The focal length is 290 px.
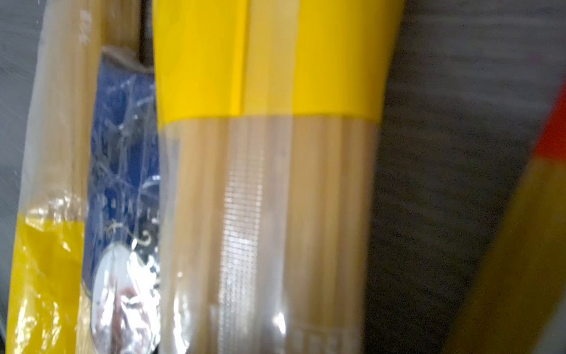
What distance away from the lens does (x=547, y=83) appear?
0.238 ft

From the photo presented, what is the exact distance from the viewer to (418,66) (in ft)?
0.28

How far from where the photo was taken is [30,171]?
0.450 feet

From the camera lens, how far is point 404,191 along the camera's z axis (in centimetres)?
8.7

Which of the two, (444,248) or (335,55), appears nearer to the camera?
(335,55)

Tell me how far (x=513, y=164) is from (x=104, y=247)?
0.14 m

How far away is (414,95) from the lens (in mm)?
85

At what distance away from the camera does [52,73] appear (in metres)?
0.13

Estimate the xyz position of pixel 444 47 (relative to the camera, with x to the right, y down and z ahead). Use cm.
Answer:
(4.2, -3.2, 8.1)

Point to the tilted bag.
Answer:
(278,180)

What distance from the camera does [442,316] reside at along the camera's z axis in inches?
3.31

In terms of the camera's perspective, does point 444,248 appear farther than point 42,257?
No

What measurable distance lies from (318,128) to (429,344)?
6.9 cm

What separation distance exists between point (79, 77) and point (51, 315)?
0.380ft

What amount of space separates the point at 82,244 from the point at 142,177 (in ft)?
0.21

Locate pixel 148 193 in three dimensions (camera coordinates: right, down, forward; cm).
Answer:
(-5.4, 0.6, 10.7)

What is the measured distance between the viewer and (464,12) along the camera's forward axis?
0.259ft

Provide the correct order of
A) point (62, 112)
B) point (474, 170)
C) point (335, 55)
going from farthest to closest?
point (62, 112), point (474, 170), point (335, 55)
